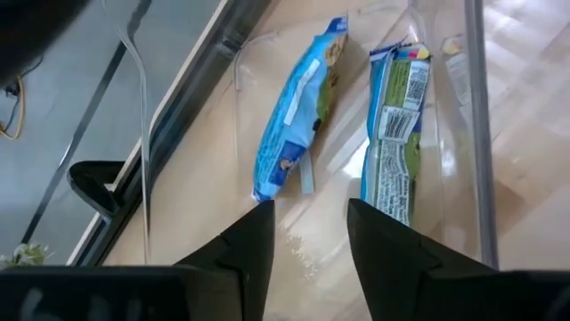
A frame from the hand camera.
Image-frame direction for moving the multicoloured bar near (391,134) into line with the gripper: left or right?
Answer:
Left.
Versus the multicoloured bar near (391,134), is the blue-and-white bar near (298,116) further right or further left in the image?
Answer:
Left.
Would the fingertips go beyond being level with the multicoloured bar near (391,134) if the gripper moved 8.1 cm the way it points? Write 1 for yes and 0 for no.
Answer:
1
